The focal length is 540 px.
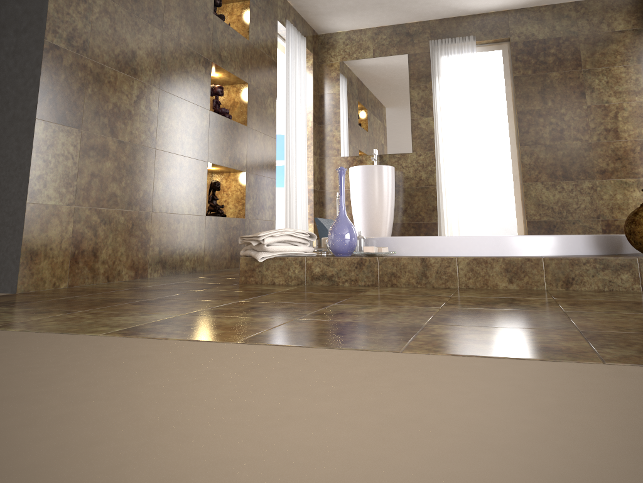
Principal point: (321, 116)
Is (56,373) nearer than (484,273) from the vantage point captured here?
Yes

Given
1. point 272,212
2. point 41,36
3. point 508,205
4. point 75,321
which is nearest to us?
point 75,321

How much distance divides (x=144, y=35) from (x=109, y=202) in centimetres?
97

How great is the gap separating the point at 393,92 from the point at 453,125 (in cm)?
73

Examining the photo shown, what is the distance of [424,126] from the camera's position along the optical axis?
18.5 feet

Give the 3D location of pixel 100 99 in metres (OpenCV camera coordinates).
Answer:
(-1.10, -0.08, 2.71)

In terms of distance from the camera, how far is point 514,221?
7576mm

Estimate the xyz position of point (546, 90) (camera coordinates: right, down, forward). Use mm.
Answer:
(2216, -258, 5342)

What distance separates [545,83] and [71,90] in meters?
4.41

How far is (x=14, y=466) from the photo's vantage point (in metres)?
0.50

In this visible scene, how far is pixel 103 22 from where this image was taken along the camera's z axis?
2.77 m

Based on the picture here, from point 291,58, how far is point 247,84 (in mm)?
969

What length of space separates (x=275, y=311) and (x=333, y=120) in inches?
176

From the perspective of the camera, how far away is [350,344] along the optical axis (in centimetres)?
106

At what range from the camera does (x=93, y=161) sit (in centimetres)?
263

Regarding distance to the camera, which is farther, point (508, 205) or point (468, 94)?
point (508, 205)

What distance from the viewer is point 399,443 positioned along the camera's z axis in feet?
1.80

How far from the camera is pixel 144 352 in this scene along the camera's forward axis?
1.01 meters

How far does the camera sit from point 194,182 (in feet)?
11.4

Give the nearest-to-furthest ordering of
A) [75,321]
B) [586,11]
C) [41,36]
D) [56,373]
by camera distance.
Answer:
[56,373]
[75,321]
[41,36]
[586,11]

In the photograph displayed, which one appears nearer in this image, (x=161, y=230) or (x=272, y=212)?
(x=161, y=230)

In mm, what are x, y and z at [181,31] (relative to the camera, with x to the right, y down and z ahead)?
(-895, -542, 3475)

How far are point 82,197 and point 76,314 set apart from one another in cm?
113
